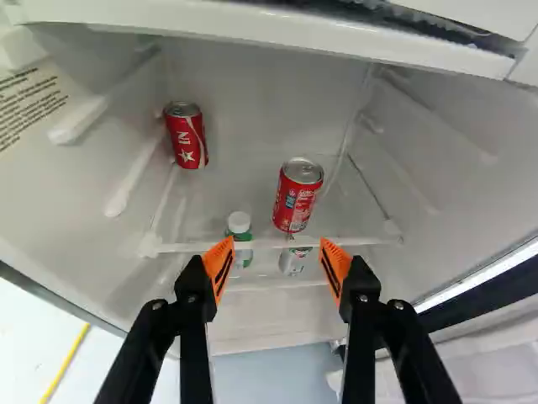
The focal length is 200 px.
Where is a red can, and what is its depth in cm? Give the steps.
Position in the image: (183, 118)
Edges: (171, 139), (203, 130)
Span in pixels = √((203 − 171)² + (139 − 130)²) = 33 px
Actual span ≈ 5.5 cm
Depth = focal length × actual span / span in pixels = 200 × 5.5 / 33 = 33.3 cm
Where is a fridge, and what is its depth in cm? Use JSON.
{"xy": [409, 97], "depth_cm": 31.0}
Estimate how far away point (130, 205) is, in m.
0.237
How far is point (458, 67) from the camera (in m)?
0.149
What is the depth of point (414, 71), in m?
0.300
